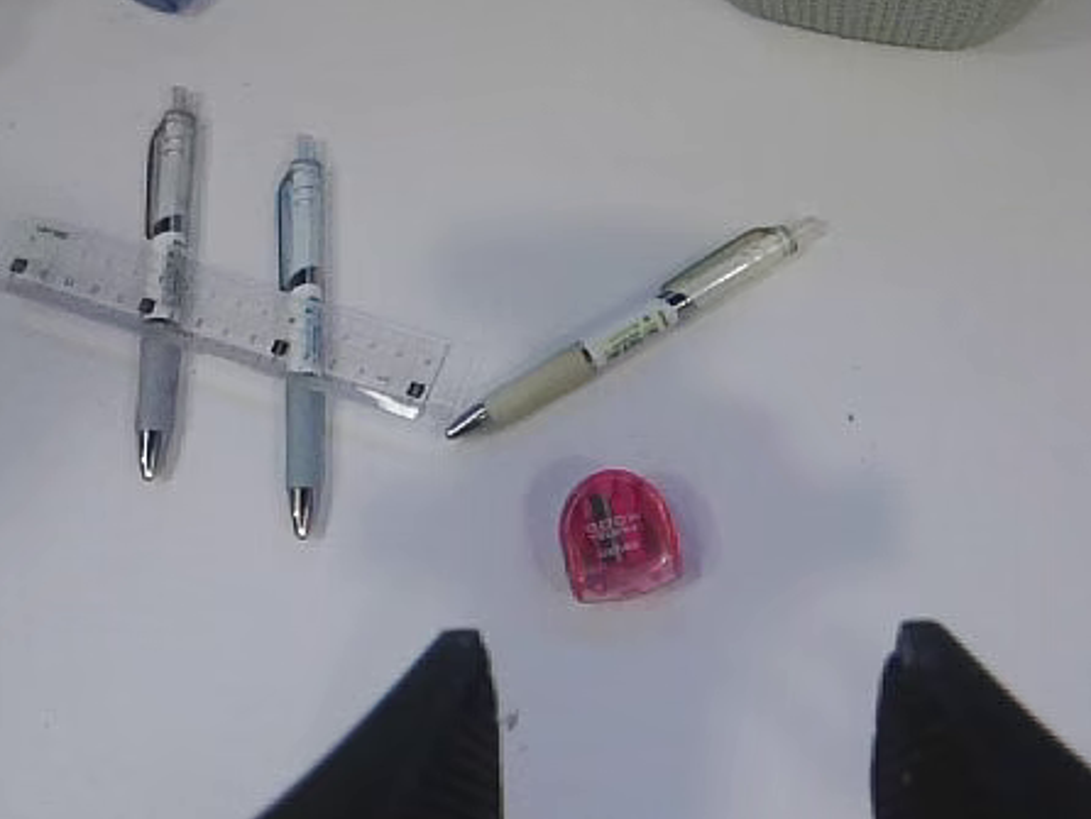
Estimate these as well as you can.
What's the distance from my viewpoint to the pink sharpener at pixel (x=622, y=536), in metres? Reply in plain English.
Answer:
From the viewpoint of this photo, the pink sharpener at pixel (x=622, y=536) is 0.379 m away.
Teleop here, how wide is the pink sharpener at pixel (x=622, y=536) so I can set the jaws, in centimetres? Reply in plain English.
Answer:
Measured across, the pink sharpener at pixel (x=622, y=536) comes to 3.7 cm.
